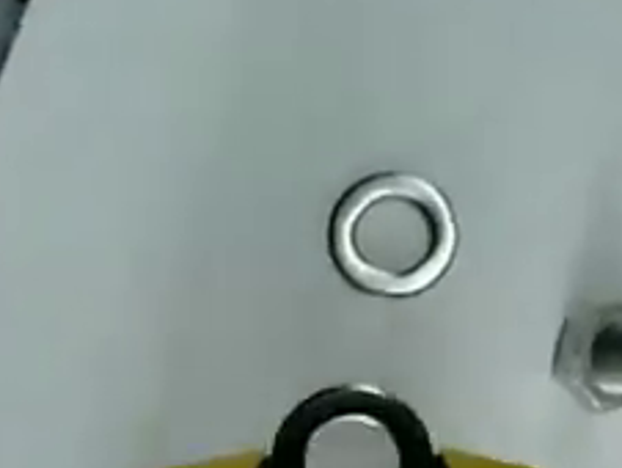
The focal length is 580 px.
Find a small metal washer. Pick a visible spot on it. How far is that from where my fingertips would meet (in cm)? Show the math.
Where the fingertips would meet: pixel (375, 440), depth ≈ 12.8 cm
Small metal washer: pixel (381, 188), depth ≈ 16.9 cm
Forward = object depth - fingertip depth = 16.9 - 12.8 = 4.1 cm
Right of the fingertips ≈ 0.4 cm
Down from the fingertips ≈ -6.0 cm
Distance = √(forward² + right² + down²) = √(4.1² + 0.4² + (-6.0)²) = 7.3 cm
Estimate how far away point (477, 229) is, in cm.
16.6
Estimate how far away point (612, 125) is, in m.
0.17
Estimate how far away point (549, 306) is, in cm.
16.0
